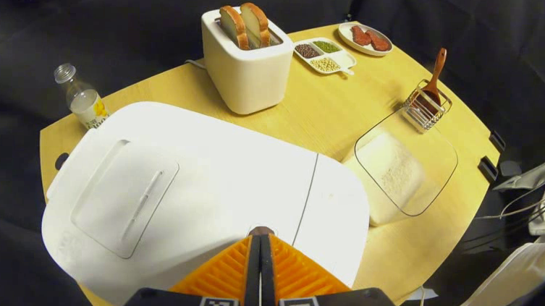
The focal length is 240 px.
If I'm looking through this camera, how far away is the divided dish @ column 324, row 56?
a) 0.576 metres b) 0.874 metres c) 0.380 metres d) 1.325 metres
a

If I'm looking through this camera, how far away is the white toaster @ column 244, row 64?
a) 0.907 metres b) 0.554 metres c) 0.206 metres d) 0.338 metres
d

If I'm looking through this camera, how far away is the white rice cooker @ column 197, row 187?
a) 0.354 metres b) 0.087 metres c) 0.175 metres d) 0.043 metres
c

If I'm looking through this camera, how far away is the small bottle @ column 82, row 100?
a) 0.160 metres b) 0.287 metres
b

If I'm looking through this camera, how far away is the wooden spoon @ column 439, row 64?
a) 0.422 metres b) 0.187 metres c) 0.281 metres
a

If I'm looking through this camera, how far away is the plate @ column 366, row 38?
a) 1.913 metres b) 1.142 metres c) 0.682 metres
c

